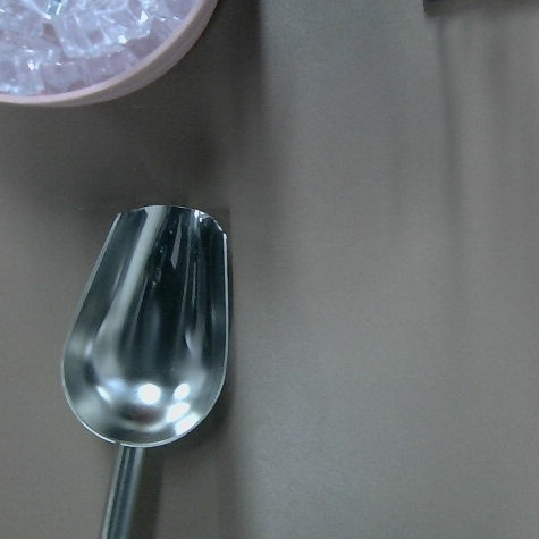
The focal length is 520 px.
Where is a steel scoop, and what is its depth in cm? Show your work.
Position in the image: (144, 358)
Opposite edges: (62, 372), (225, 372)
Size in pixels = 225 - 62 = 163 px
Actual size: about 9.5 cm
Distance = focal length * actual size / size in pixels = 520 * 9.5 / 163 = 30.3 cm
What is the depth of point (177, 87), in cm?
34.6
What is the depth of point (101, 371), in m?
0.314
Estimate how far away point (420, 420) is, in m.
0.357
